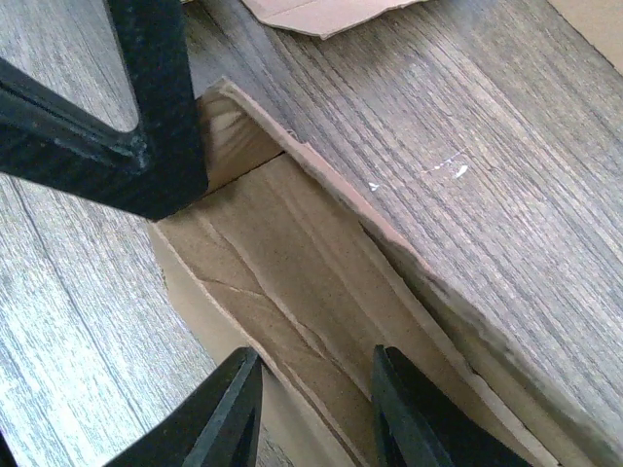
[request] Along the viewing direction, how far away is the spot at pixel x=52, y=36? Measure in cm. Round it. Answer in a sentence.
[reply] The spot at pixel x=52, y=36 sits about 21 cm away.
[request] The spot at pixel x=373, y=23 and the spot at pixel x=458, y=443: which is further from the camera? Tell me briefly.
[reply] The spot at pixel x=373, y=23, I'd say.
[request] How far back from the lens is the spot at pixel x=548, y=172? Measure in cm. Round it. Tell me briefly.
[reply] 26 cm, roughly.
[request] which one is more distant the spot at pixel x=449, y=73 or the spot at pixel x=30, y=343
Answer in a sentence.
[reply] The spot at pixel x=449, y=73 is deeper.
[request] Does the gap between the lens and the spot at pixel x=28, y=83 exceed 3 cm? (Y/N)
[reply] Y
